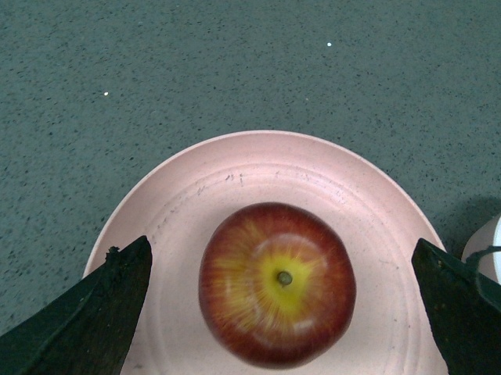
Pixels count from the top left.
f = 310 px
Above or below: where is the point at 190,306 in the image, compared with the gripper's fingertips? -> The point at 190,306 appears below the gripper's fingertips in the image.
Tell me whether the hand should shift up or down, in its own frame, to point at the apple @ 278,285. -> Shift down.
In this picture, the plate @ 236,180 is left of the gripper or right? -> Going by the photo, left.
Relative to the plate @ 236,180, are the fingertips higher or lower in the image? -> The fingertips are lower in the image.
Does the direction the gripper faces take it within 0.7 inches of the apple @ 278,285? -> No.
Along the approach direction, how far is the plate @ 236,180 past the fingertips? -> About 11.8 centimeters along the axis.
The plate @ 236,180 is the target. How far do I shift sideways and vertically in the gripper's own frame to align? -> The gripper should go 2.0 centimeters to the left and 3.7 centimeters down.
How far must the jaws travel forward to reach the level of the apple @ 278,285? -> Roughly 1.6 centimeters.
